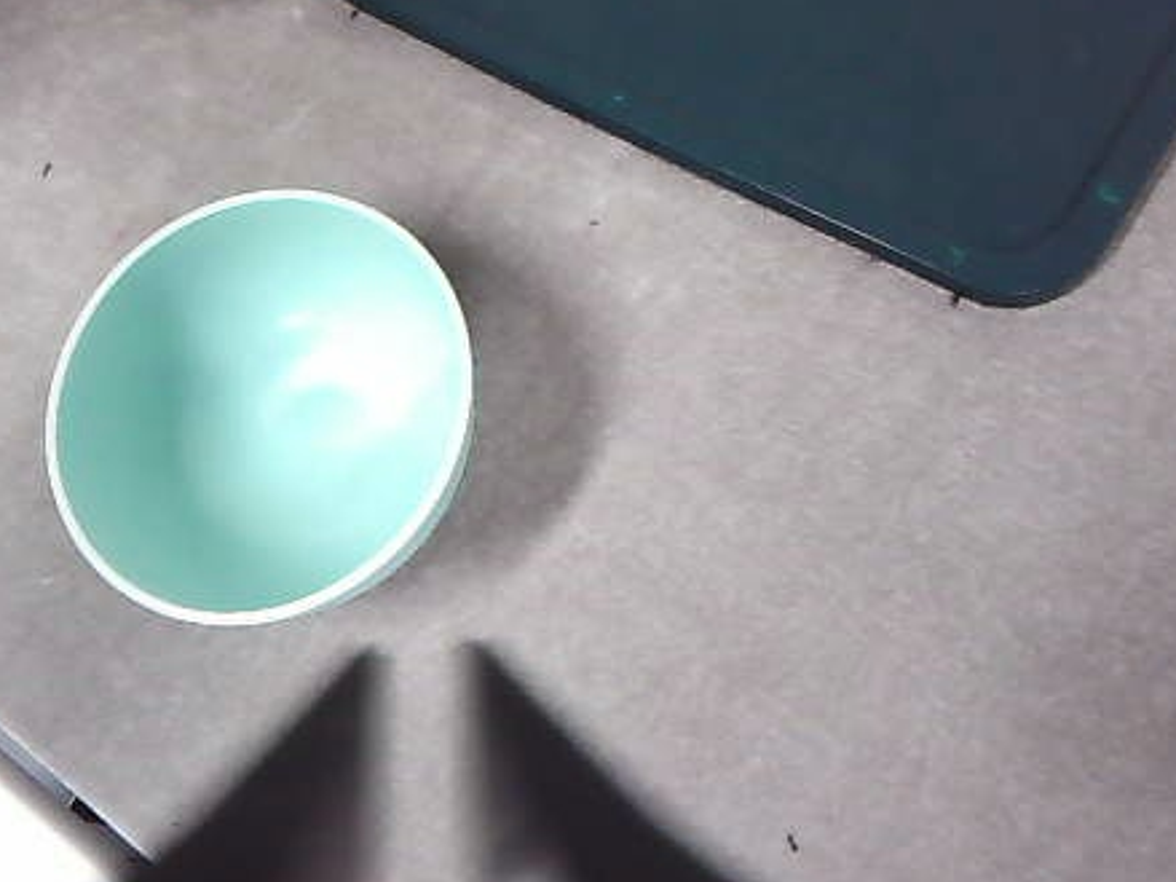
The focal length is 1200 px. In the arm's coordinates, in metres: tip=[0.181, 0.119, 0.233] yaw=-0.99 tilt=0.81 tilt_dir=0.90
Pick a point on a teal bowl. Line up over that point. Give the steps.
Teal bowl: pixel (258, 406)
Going straight down, the gripper lands at: (666, 814)
Offset right in the picture ≈ -0.115 m
Offset up in the picture ≈ 0.118 m
Picture right, in the arm's axes = (cos(yaw), sin(yaw)) = (cos(-0.99), sin(-0.99)) = (0.549, -0.836)
Picture up, in the arm's axes = (-sin(yaw), cos(yaw)) = (0.836, 0.549)
Move = offset right · picture right + offset up · picture up = -0.115 · (0.549, -0.836) + 0.118 · (0.836, 0.549) = (0.036, 0.161) m
Target = tip + move = (0.181, 0.119) + (0.036, 0.161) = (0.217, 0.280) m
Distance to move = √(0.036² + 0.161²) = 0.165 m
Lined up before the move (within 0.02 m)? 0.165 ≥ 0.02, so no
